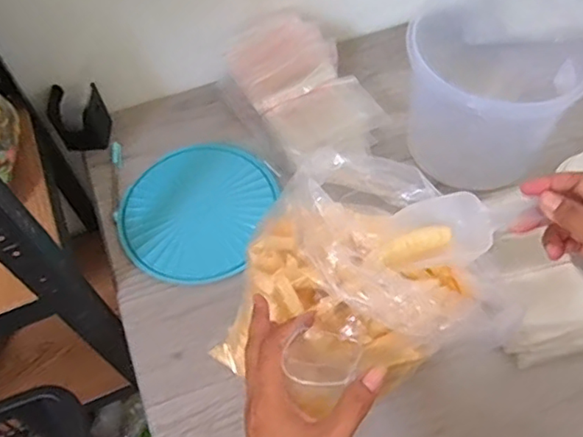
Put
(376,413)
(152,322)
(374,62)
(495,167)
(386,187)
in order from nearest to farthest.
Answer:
1. (386,187)
2. (376,413)
3. (152,322)
4. (495,167)
5. (374,62)

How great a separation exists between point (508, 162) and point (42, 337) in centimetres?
77.8

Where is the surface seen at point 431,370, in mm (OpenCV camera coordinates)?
(158, 172, 660)

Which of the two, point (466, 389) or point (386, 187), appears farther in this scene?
point (466, 389)

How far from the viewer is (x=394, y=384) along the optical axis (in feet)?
2.139

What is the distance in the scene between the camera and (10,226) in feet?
1.672

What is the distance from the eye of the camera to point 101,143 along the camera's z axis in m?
0.829

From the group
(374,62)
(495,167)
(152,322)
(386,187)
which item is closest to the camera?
(386,187)

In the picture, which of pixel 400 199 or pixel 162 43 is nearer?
pixel 400 199

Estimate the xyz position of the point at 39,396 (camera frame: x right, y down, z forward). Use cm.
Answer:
(-26.6, 18.8, 61.8)

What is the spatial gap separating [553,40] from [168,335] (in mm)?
705

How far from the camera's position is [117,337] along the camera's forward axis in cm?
73.8

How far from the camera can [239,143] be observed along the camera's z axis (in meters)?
0.835

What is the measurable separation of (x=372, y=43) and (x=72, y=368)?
0.741 metres

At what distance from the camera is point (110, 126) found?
2.821 feet

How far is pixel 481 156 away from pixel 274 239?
15.51 inches

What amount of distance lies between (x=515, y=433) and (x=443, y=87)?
386mm

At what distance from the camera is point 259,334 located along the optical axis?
0.441 meters

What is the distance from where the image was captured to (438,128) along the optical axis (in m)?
0.783

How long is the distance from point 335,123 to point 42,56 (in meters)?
0.407

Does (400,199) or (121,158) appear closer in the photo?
(400,199)

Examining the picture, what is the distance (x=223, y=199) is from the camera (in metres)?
0.788

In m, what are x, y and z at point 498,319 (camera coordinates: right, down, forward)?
(0.149, 0.073, 0.420)
